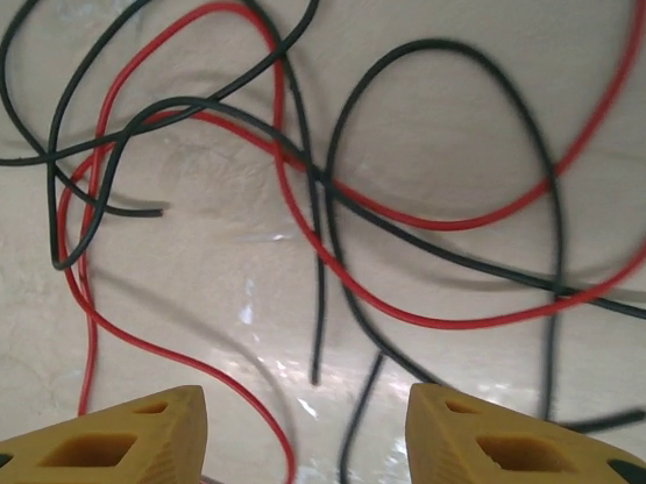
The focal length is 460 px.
dist the surface at (x=389, y=94) to the surface at (x=129, y=305)?
a) 8.3 centimeters
b) 13.8 centimeters
Answer: b)
Is it the case that the surface at (x=129, y=305) lies farther from the camera than the surface at (x=178, y=435)?
a) No
b) Yes
Answer: b)
Measure the straight-line distance from the surface at (x=530, y=38) to the surface at (x=589, y=102).
a) 10.7 centimeters
b) 1.4 centimeters
c) 5.4 centimeters
d) 2.7 centimeters
Answer: d)
How far from the surface at (x=178, y=435) is the surface at (x=449, y=243)?
a) 47.8 centimeters
b) 11.3 centimeters
c) 5.5 centimeters
d) 23.2 centimeters
Answer: b)
What's the depth of the surface at (x=449, y=243) in this frame?
a) 9.3 centimeters
b) 16.0 centimeters
Answer: b)
how far away is the surface at (x=512, y=34) from the camera in this shot
a) 28.2 centimeters
b) 54.8 centimeters
c) 14.6 centimeters
Answer: c)
